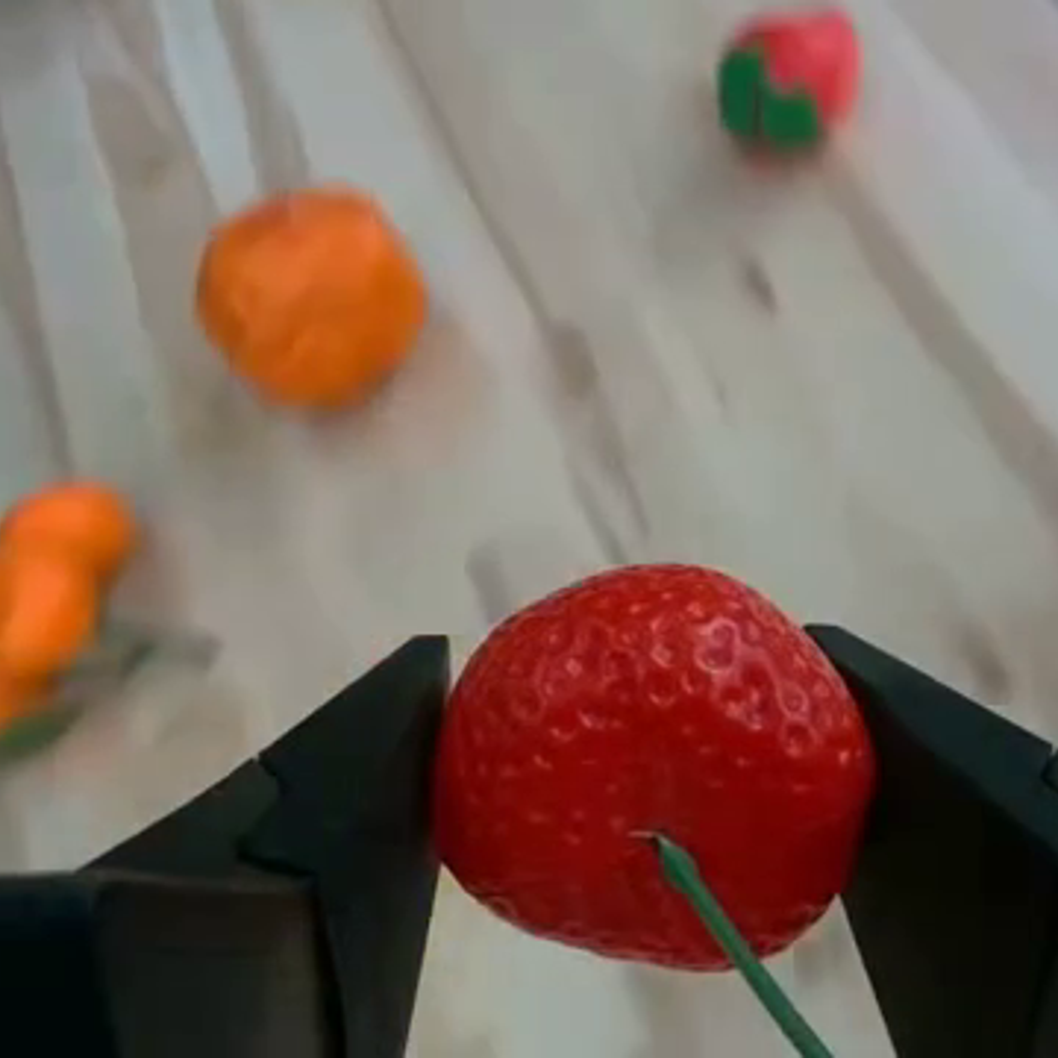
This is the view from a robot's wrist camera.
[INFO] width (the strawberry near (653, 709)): 1.5 inches
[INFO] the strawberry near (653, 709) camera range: 3.1 inches
